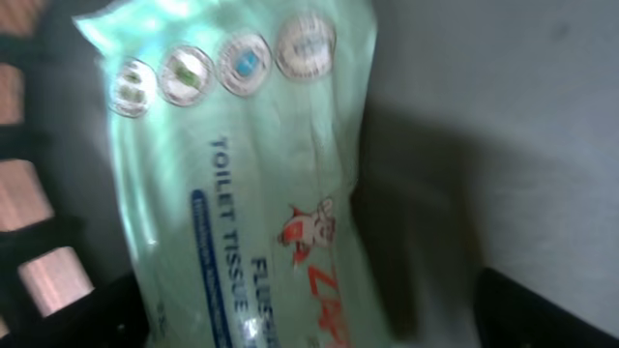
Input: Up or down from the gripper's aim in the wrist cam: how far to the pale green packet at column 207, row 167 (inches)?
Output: 1.5 inches up.
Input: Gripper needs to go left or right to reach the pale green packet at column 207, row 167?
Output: Left.
